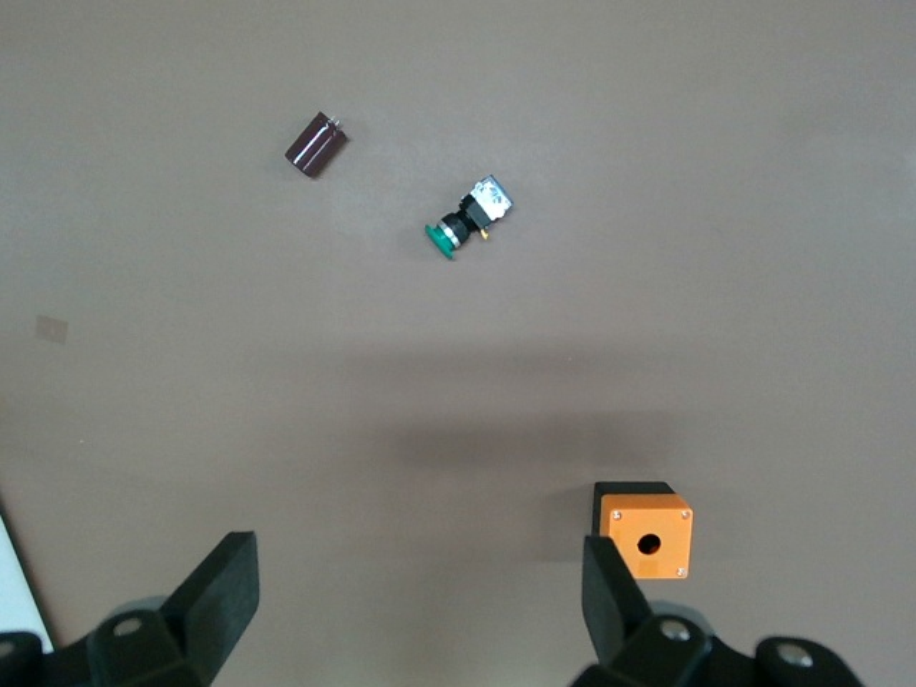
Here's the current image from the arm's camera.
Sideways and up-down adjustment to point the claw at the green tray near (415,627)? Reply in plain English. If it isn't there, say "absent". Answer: absent
green-capped button visible? Write 1 for yes and 0 for no. Answer: 1
Robot self-check: advance 470 millimeters in gripper direction; still short of the orange box near (647,533)? Write 1 for yes and 0 for no. If it isn't there, say "absent". Answer: 0
